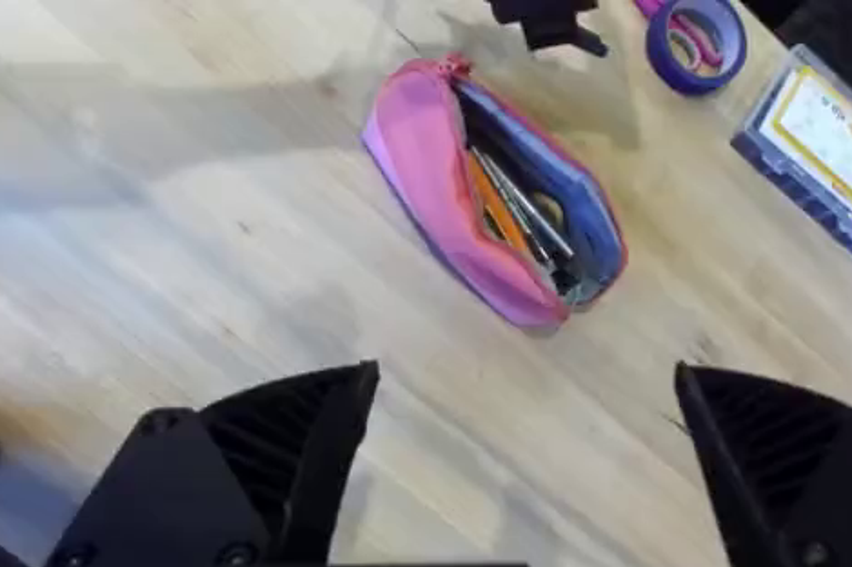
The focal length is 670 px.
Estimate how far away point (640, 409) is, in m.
0.554
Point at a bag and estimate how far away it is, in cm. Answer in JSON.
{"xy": [445, 135], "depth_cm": 45.3}
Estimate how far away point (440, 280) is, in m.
0.519
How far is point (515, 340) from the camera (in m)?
0.530
